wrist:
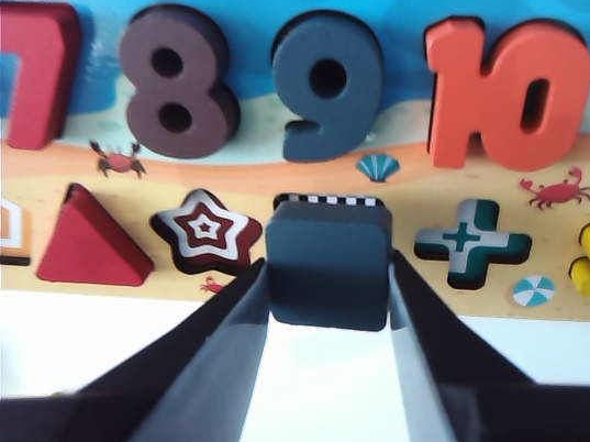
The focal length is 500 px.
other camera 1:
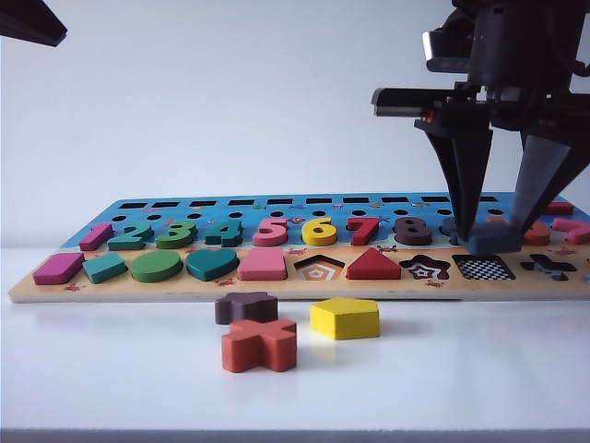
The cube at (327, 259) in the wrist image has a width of 0.029 meters.
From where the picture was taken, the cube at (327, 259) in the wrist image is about 0.117 meters away.
